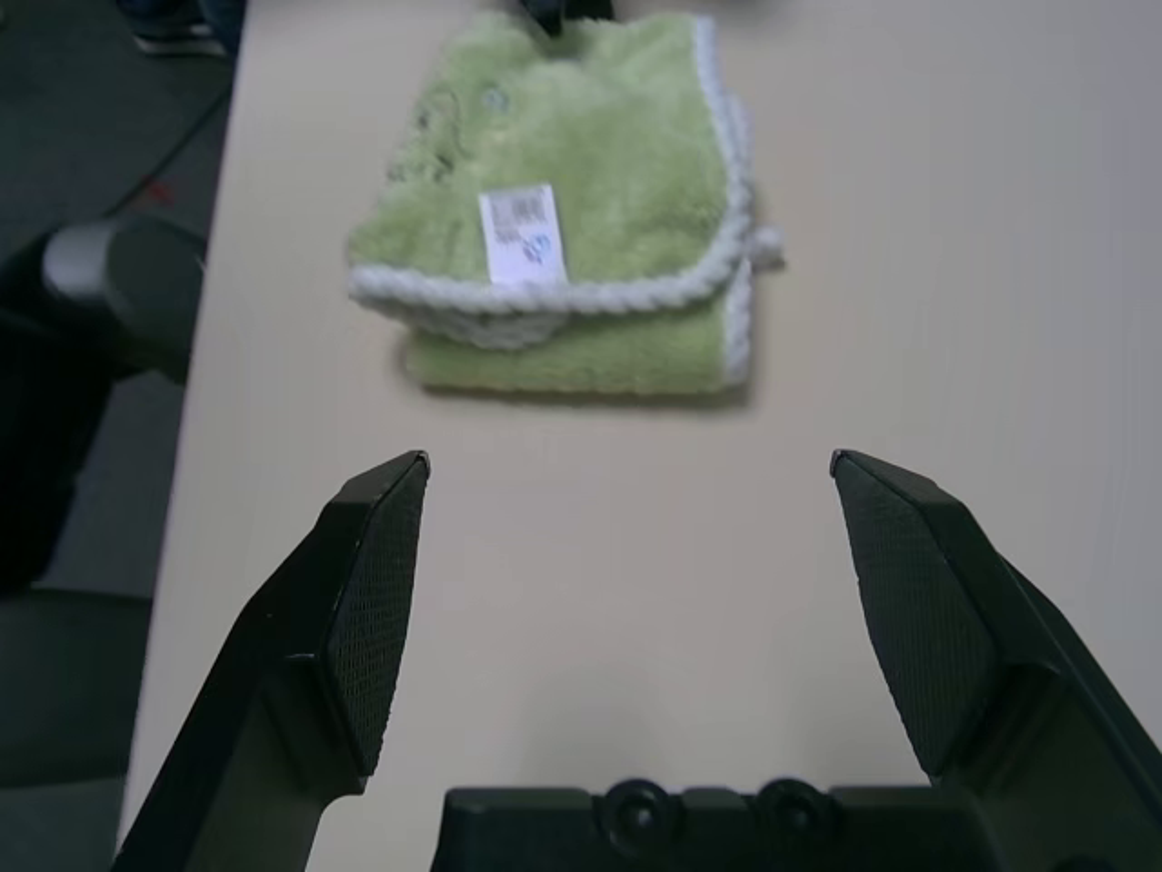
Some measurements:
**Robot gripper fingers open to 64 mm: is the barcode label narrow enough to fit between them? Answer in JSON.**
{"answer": true}

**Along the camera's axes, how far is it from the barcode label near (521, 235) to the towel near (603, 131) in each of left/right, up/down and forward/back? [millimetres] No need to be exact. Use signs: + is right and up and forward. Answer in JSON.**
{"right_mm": 30, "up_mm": 48, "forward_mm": 25}

